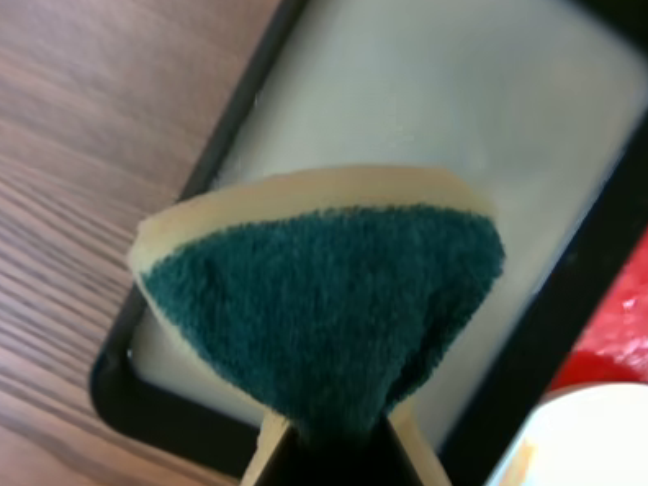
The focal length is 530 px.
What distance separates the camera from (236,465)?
25.6cm

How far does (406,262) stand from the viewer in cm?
7.6

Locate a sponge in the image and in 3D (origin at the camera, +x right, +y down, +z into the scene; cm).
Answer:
(328, 305), at (0.1, 0.9, 7.5)

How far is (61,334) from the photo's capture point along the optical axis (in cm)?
24.6

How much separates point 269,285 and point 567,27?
236 millimetres

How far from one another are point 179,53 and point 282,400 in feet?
0.633

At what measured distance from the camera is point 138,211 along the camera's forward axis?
0.790ft

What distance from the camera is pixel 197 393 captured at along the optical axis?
25.7 cm

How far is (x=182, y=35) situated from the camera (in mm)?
229

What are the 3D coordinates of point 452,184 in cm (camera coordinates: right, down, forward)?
(6.0, -2.8, 24.8)

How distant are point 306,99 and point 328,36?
0.028m

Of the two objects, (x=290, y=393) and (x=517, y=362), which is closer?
(x=290, y=393)

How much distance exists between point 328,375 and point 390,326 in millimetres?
12

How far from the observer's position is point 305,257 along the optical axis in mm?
74

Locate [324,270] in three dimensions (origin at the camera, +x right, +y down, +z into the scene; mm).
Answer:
(0, 4, 74)

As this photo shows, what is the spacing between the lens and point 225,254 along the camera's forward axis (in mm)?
75

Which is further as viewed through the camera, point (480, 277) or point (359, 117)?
point (359, 117)

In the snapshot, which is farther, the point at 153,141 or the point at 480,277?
the point at 153,141
